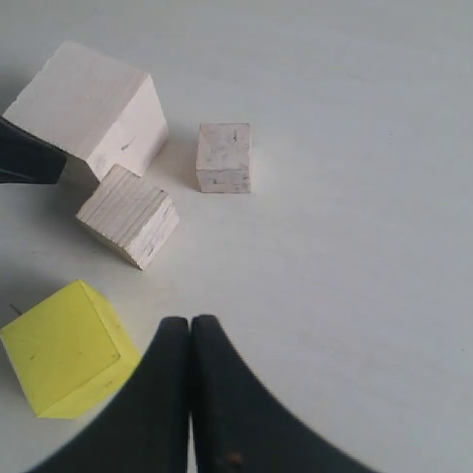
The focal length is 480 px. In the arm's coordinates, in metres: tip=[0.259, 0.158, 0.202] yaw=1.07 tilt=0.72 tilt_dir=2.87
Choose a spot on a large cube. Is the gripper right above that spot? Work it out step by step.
Large cube: pixel (92, 112)
Spot straight below the gripper: (242, 376)
Gap right in the image ≈ -0.095 m
Gap up in the image ≈ 0.171 m
Image right, in the arm's axes = (cos(yaw), sin(yaw)) = (cos(1.07), sin(1.07)) = (0.480, 0.877)
Image up, in the arm's axes = (-sin(yaw), cos(yaw)) = (-0.877, 0.480)
Move = gap right * image right + gap up * image up = -0.095 * (0.480, 0.877) + 0.171 * (-0.877, 0.480) = (-0.196, -0.001) m
Target = tip + move = (0.259, 0.158) + (-0.196, -0.001) = (0.063, 0.157) m
Length of the move = sqrt((-0.196)^2 + (-0.001)^2) = 0.196 m
Lined up (within 0.02 m)? 0.196 >= 0.02, so no
